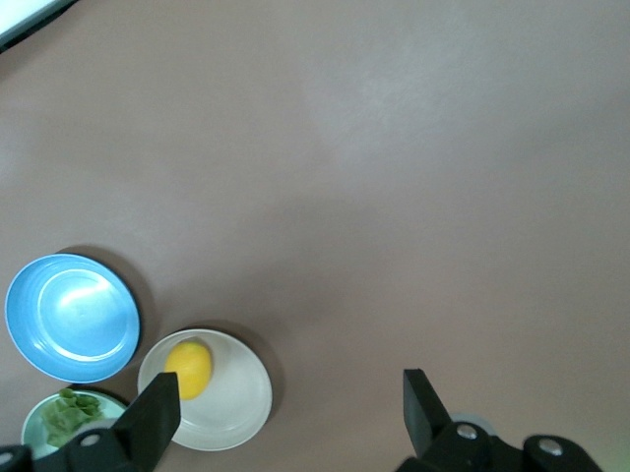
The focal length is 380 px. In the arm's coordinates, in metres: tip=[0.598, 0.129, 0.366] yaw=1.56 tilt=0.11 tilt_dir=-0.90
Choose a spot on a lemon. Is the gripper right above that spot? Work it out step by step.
Lemon: at (188, 369)
Where the gripper would land: (330, 232)
Offset right in the picture ≈ -0.188 m
Offset up in the picture ≈ -0.177 m
Picture right, in the arm's axes = (cos(yaw), sin(yaw)) = (cos(1.56), sin(1.56)) = (0.011, 1.000)
Picture up, in the arm's axes = (-sin(yaw), cos(yaw)) = (-1.000, 0.011)
Move = offset right × picture right + offset up × picture up = -0.188 × (0.011, 1.000) + (-0.177) × (-1.000, 0.011) = (0.175, -0.190) m
Target = tip + move = (0.598, 0.129) + (0.175, -0.190) = (0.773, -0.061) m
Length of the move = √(0.175² + (-0.190)²) = 0.258 m
Lined up (within 0.02 m)? 0.258 ≥ 0.02, so no
